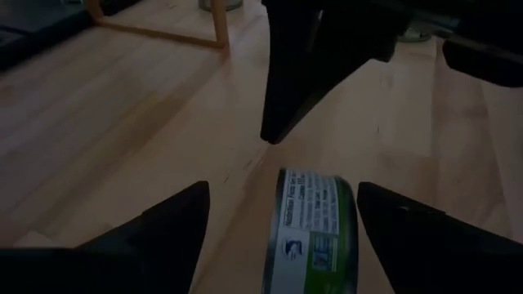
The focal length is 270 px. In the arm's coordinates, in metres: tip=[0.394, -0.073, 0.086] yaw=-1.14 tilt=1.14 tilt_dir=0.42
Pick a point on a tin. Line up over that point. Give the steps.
Tin: at (315, 231)
Where the gripper would land: (287, 196)
Gap right in the image ≈ 0.009 m
Gap up in the image ≈ -0.016 m
Image right, in the arm's axes = (cos(yaw), sin(yaw)) = (cos(-1.14), sin(-1.14)) = (0.418, -0.909)
Image up, in the arm's axes = (-sin(yaw), cos(yaw)) = (0.909, 0.418)
Move = gap right · image right + gap up · image up = 0.009 · (0.418, -0.909) + (-0.016) · (0.909, 0.418) = (-0.011, -0.015) m
Goal = tip + move = (0.394, -0.073) + (-0.011, -0.015) = (0.383, -0.088) m
Distance to move = √((-0.011)² + (-0.015)²) = 0.019 m
Already lined up (within 0.02 m)? 0.019 < 0.02, so yes
